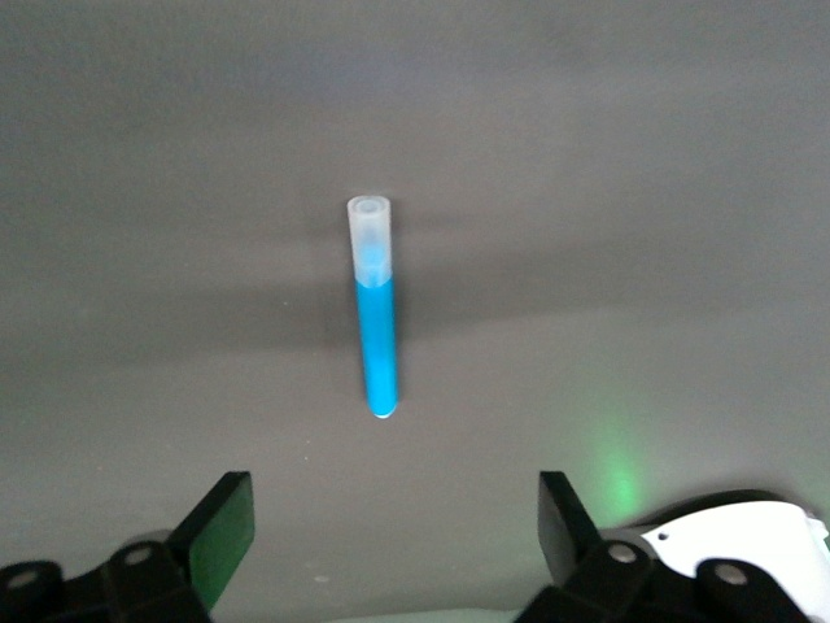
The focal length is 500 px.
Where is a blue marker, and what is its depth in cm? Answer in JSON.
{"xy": [367, 210], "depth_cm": 19.6}
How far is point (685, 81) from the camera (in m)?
0.17
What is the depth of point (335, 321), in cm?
24.2
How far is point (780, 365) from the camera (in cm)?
29.1
